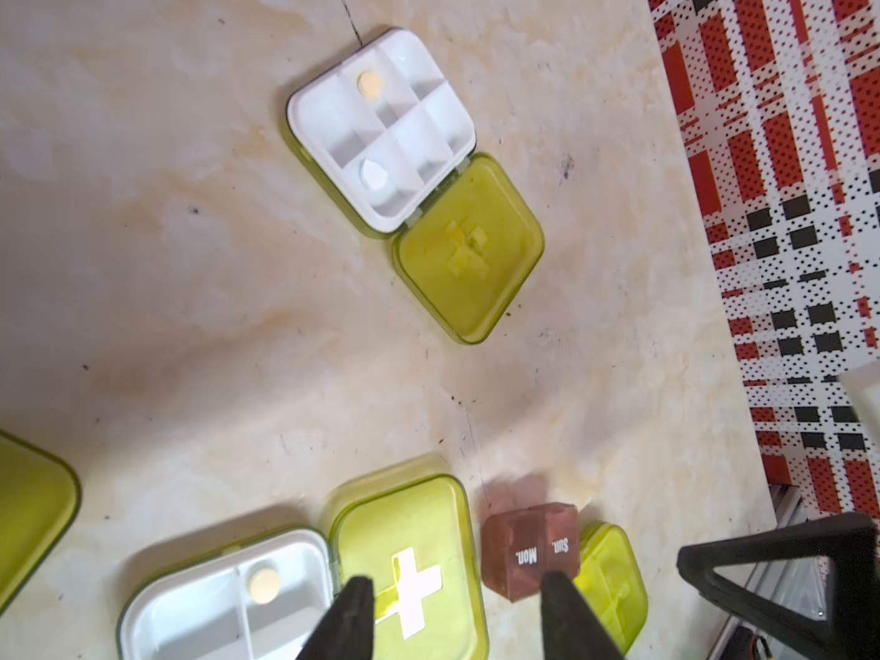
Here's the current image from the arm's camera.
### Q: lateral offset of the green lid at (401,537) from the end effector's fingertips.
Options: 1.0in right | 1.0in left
1.0in left

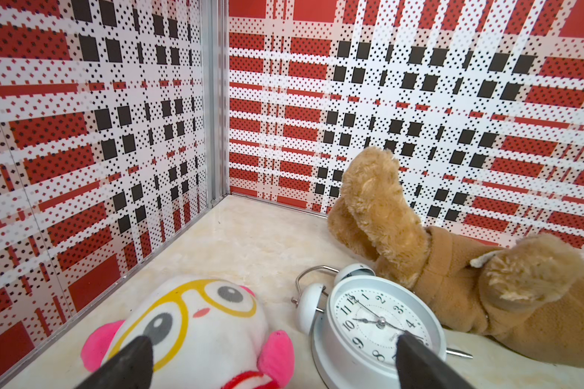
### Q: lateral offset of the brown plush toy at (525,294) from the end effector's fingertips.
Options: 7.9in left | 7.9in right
7.9in right

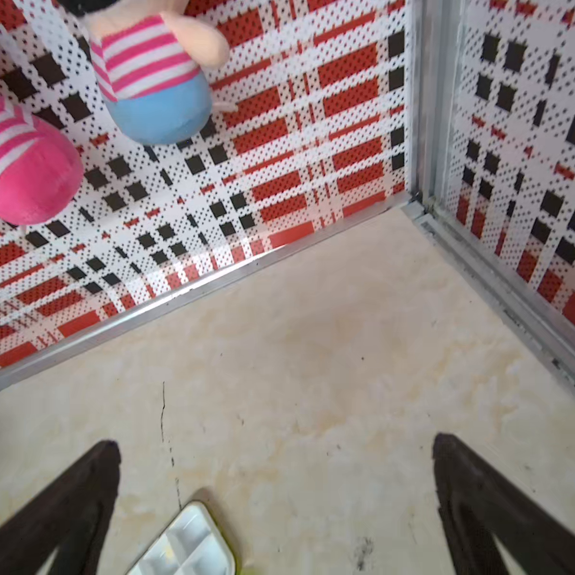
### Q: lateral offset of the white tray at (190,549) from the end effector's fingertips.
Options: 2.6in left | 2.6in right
2.6in left

